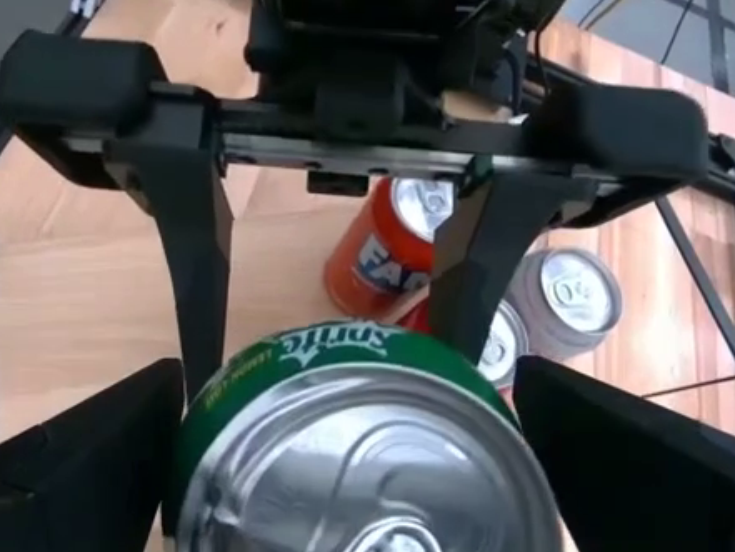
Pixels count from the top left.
Along the camera's viewing axis, point column 330, row 461 is 2.8 inches out.
The camera sees point column 595, row 164 at a depth of 5.7 inches.
Looking through the camera, point column 710, row 472 is about 2.6 inches away.
